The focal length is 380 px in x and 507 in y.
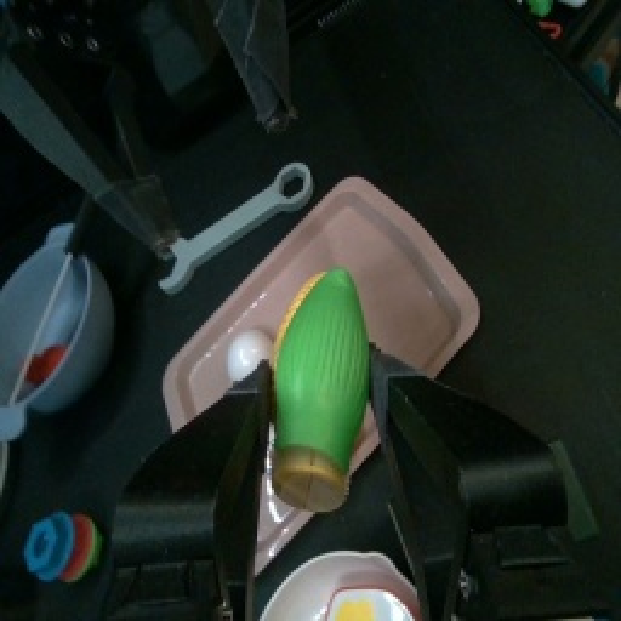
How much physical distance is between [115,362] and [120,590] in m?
0.297

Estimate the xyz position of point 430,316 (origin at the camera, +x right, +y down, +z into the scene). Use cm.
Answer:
(8.6, 0.2, 25.6)

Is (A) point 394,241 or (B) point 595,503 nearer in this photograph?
(B) point 595,503

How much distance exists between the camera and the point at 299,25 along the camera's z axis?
41.3 cm

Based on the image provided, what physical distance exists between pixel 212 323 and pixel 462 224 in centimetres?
19.8

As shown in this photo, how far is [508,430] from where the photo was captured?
3.25 inches

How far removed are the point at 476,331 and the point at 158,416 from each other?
9.47 inches

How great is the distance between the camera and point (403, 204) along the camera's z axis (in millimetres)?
296

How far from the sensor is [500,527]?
0.071m

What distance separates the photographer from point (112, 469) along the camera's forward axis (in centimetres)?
29.6

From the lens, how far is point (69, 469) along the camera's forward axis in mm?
309

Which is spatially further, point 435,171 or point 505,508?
point 435,171

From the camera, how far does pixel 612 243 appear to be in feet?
0.779

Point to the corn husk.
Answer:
[321, 365]

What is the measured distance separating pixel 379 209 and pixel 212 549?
0.817ft

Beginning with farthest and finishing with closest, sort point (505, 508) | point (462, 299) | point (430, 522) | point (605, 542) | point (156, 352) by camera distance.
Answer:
point (156, 352) > point (462, 299) > point (605, 542) > point (430, 522) > point (505, 508)

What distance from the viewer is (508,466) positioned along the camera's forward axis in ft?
0.239

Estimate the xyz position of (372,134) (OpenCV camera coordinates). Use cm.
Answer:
(6.0, -11.8, 33.1)
